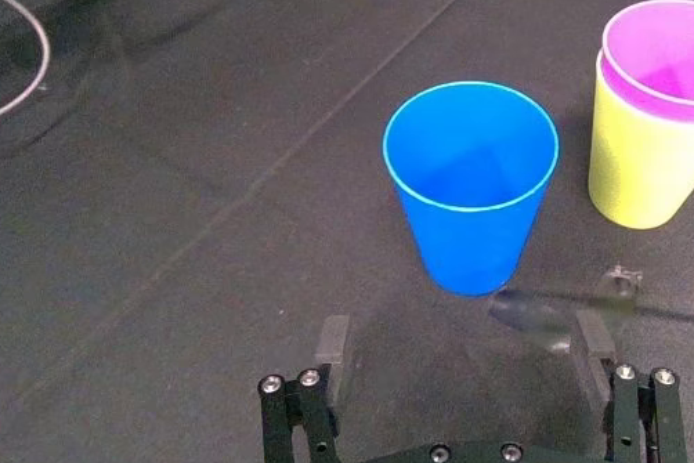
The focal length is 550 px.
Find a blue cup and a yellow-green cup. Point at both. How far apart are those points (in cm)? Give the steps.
Blue cup: pixel (470, 187), depth ≈ 26.1 cm
Yellow-green cup: pixel (653, 170), depth ≈ 22.4 cm
Gap across the image ≈ 7.3 cm
Depth gap = 26.1 − 22.4 = 3.7 cm
Straight-line distance = √(gap across the image² + depth gap²) = √(7.3² + 3.7²) = 8.2 cm
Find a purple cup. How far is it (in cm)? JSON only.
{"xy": [689, 58], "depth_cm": 24.1}
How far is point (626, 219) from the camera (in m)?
0.260
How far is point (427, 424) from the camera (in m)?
0.213
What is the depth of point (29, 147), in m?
0.325
